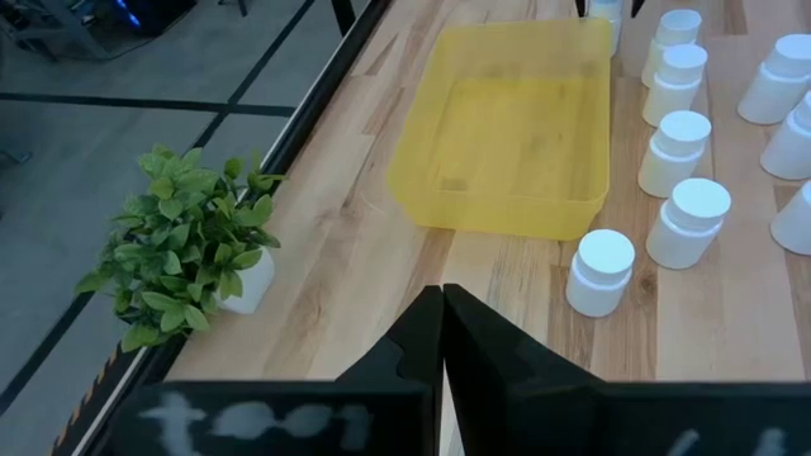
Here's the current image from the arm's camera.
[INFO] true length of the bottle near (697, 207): 7.7 centimeters
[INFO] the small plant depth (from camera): 31.9 centimeters
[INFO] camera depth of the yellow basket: 43.1 centimeters
